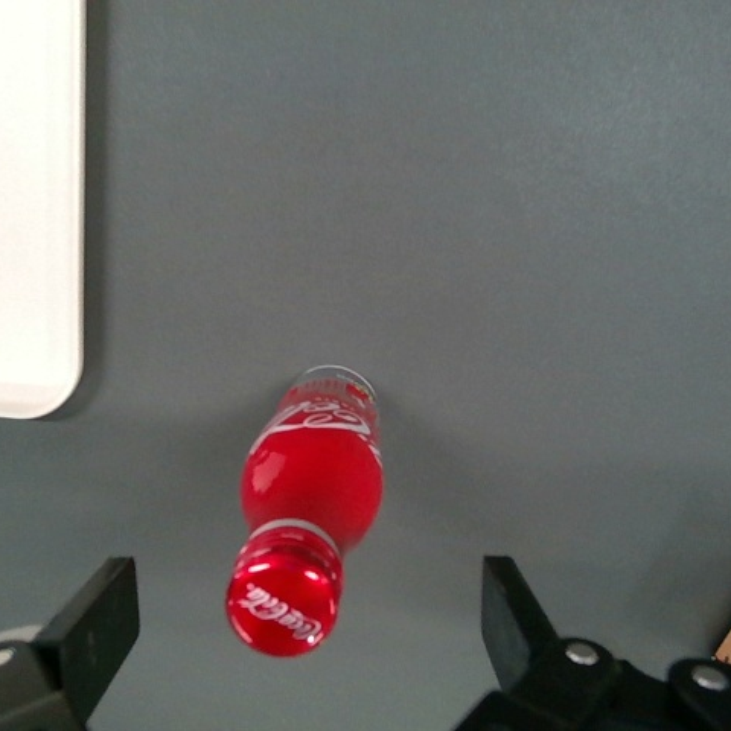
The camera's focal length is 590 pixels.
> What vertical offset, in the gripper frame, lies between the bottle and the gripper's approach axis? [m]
0.012 up
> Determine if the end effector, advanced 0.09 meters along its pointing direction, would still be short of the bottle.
no
